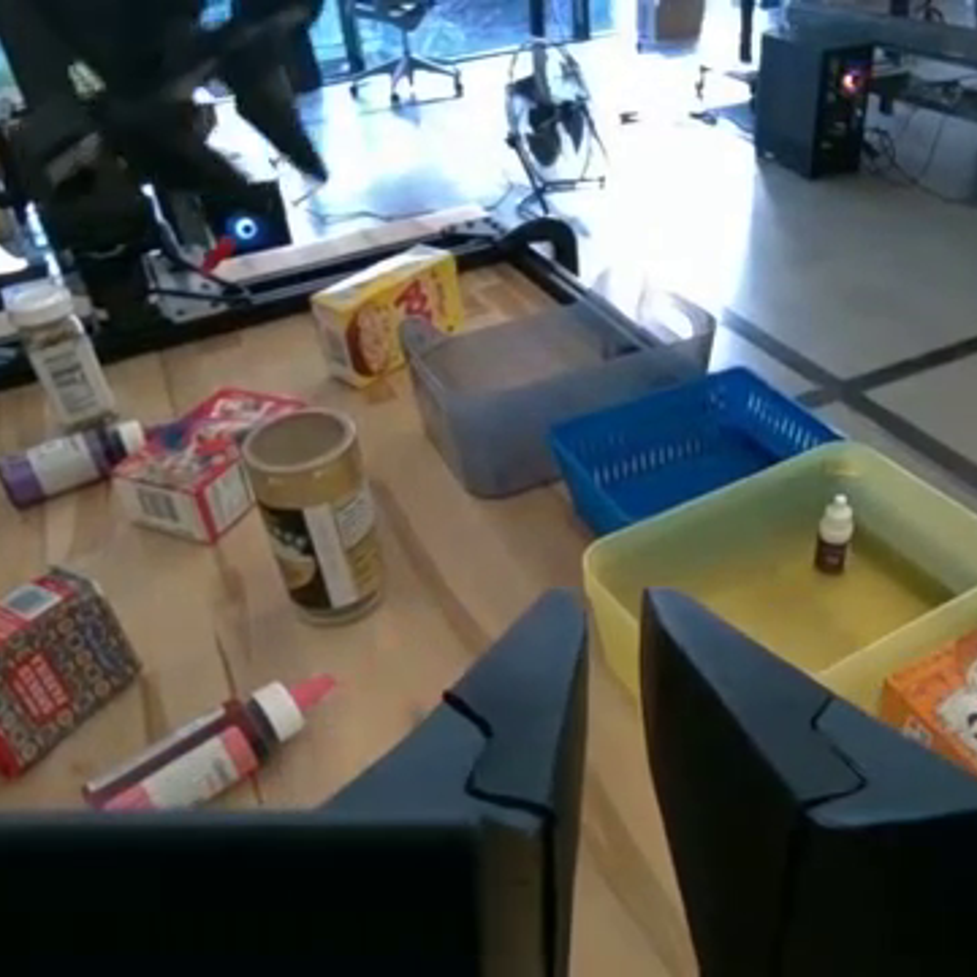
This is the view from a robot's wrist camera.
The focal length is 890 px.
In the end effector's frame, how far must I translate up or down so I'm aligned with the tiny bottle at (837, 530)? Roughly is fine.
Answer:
14 cm down
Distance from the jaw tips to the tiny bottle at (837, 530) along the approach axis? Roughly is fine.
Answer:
~35 cm
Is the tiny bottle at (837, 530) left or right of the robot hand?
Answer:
Right
